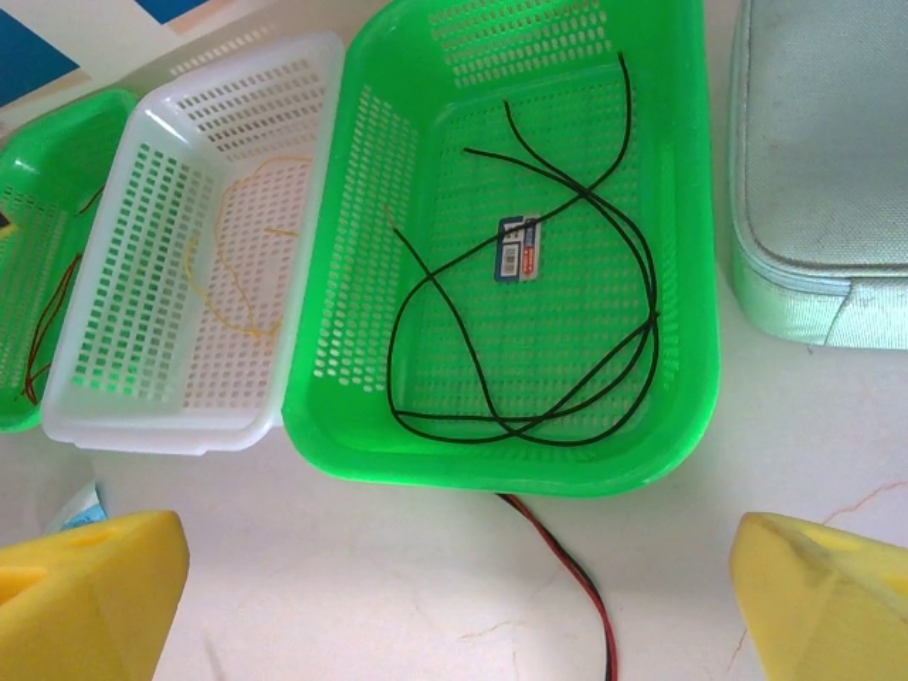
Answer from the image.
Q: Measured from the camera's view, what's the offset of the white basket near 224,148 from the small label near 518,247 in left/right, up/down and forward/back? A rough figure will do.
A: left: 0.29 m, up: 0.13 m, forward: 0.16 m
Q: Does the small label exceed the width that fits between gripper fingers opened to 0.02 m?
A: yes
